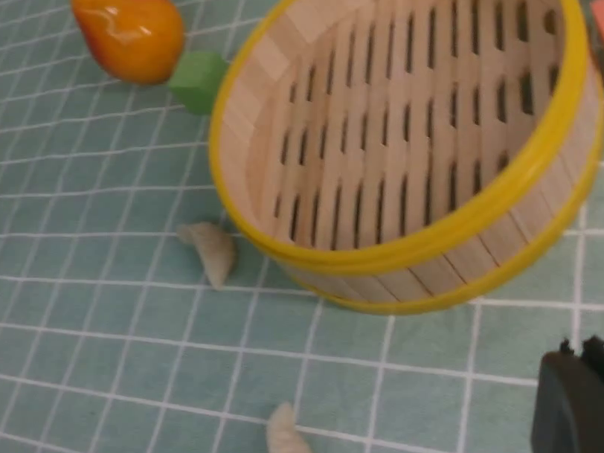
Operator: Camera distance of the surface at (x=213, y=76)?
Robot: 0.509 m
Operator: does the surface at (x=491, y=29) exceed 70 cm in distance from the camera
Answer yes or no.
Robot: no
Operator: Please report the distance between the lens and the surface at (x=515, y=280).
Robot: 0.351 m
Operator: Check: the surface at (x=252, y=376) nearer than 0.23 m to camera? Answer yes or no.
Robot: no
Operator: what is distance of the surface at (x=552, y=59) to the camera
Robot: 0.366 m
